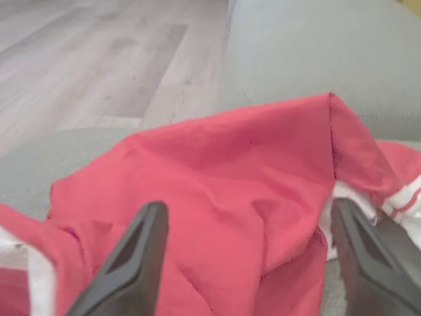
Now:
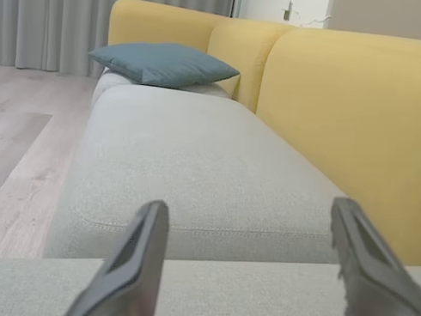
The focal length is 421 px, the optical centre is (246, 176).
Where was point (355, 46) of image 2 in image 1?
out of view
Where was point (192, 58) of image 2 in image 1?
out of view
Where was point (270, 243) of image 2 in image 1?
out of view
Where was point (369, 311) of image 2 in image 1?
on the gripper
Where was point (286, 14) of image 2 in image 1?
out of view
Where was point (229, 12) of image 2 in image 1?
out of view
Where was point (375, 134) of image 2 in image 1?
out of view
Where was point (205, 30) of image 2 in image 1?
out of view
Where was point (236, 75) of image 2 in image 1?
out of view
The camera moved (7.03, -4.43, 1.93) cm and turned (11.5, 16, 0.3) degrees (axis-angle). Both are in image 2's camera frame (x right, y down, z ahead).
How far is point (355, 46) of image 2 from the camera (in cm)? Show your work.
In image 1: out of view, so can't triangulate
Depth ≈ 106.5 cm
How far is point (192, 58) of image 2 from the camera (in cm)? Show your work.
In image 1: out of view, so can't triangulate
Depth ≈ 179.9 cm
